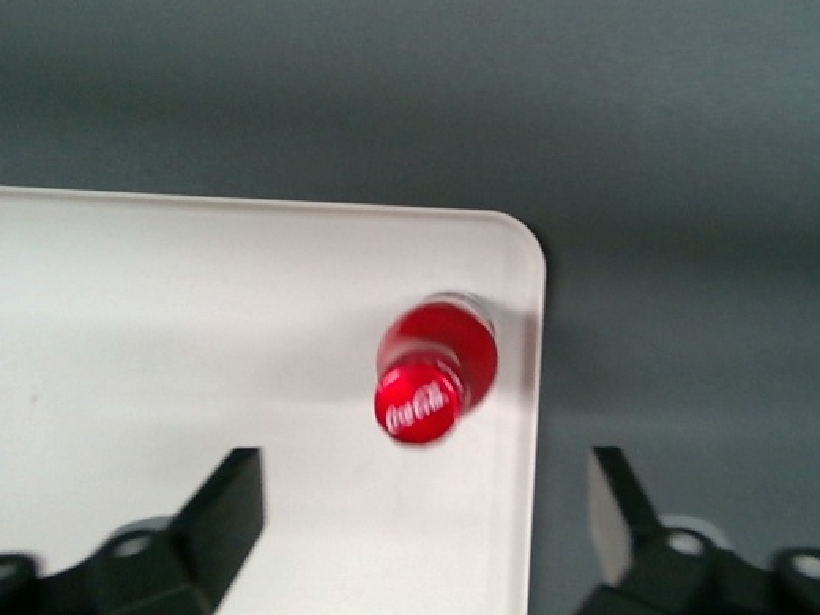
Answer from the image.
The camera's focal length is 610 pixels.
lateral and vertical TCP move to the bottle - right: 0.3 cm, up: 1.3 cm
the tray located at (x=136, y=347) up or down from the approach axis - down
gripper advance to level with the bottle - 3.5 cm
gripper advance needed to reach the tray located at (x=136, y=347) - 20.7 cm
